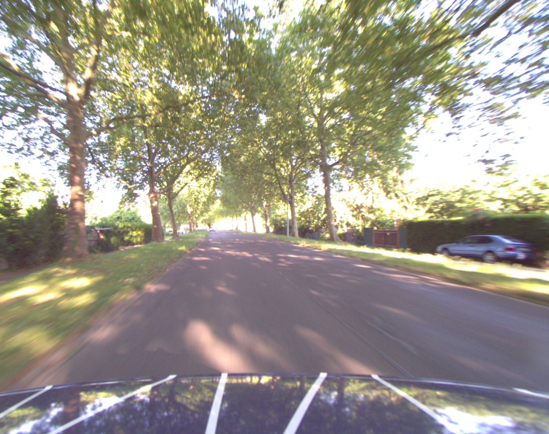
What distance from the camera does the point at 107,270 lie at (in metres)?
8.88

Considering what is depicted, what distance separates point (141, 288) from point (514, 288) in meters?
8.54

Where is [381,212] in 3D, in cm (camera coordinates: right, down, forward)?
(1082, -47, 3354)

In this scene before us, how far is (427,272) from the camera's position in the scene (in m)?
9.44

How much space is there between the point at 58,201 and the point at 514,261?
83.6ft

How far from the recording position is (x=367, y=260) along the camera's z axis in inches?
495

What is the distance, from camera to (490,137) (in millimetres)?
12415

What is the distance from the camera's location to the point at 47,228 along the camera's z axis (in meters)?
15.0

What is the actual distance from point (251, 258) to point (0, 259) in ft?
38.7

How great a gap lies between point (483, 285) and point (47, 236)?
19.0 metres

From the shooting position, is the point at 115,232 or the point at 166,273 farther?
the point at 115,232

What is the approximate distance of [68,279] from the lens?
7.57 meters

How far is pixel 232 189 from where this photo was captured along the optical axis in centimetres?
5163

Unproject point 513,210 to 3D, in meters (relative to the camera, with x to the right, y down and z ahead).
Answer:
(14.53, -0.38, 21.22)

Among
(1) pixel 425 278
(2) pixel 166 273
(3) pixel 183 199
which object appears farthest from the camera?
(3) pixel 183 199

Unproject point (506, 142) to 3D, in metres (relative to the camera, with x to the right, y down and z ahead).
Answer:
(7.26, -2.36, 10.97)

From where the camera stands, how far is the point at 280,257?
583 inches

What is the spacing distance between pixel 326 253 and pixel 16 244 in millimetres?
16359

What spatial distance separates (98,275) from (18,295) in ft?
8.50

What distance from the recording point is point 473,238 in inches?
749

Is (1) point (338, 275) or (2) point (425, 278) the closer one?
(2) point (425, 278)

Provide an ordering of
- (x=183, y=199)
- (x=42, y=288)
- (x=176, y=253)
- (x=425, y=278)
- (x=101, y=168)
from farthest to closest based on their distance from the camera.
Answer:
(x=183, y=199)
(x=101, y=168)
(x=176, y=253)
(x=425, y=278)
(x=42, y=288)

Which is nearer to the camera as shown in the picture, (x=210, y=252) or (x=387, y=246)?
(x=210, y=252)
